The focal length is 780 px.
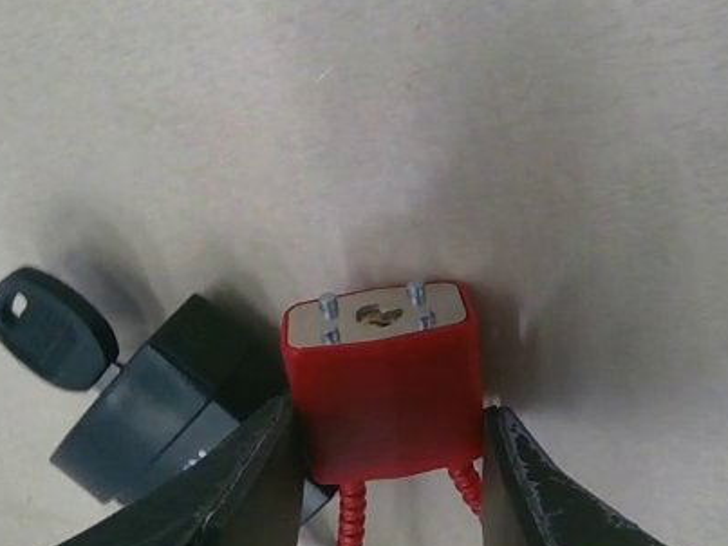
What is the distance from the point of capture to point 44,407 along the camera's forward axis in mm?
213

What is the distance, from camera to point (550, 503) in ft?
0.30

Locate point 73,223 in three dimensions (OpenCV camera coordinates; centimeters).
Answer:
(-6.3, -1.1, 17.5)

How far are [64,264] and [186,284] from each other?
0.03 metres

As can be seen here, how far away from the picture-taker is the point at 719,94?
0.11 m

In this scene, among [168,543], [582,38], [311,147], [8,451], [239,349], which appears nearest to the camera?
[168,543]

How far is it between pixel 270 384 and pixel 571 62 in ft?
0.29

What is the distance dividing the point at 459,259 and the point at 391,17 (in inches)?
1.72

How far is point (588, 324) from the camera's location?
137 millimetres

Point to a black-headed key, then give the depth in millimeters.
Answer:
(47, 326), 172 millimeters

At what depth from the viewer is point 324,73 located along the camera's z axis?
0.14 metres

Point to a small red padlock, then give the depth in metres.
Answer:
(385, 373), 0.133 metres

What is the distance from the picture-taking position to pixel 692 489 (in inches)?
5.69

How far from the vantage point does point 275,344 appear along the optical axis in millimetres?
169

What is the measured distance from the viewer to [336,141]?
0.14 metres

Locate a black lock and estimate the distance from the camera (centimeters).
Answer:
(145, 407), 15.9 centimeters

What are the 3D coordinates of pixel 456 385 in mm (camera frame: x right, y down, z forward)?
(16, 20, 134)

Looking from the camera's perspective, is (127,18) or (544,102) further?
(127,18)

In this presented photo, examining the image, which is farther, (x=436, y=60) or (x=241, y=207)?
(x=241, y=207)
